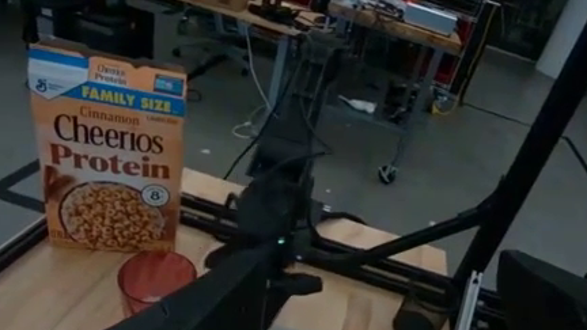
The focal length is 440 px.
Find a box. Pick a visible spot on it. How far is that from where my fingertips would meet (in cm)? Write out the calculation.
Where the fingertips would meet: at (390, 273), depth ≈ 11.0 cm
Box: at (109, 105), depth ≈ 61.1 cm
Ahead = object depth − fingertip depth = 61.1 − 11.0 = 50.1 cm
Right of the fingertips ≈ -34.5 cm
Down from the fingertips ≈ -14.7 cm
Straight-line distance = √(ahead² + right² + down²) = √(50.1² + (-34.5)² + (-14.7)²) = 62.6 cm
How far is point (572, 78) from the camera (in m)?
0.62
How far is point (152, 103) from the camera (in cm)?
61.9
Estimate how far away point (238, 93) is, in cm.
357.9
